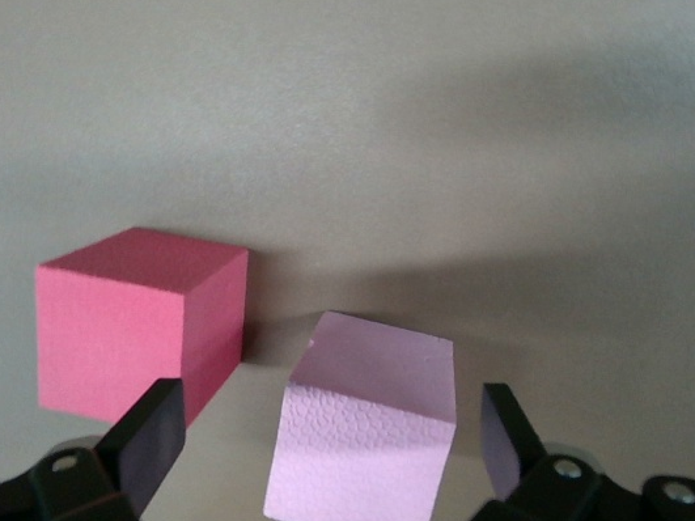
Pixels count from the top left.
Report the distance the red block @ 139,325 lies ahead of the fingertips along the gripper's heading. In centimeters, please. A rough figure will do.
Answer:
2 cm
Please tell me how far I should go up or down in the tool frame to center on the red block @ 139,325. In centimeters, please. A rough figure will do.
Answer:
up 2 cm
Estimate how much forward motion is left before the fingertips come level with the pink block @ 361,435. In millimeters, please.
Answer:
12 mm
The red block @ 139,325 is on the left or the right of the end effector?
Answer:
left
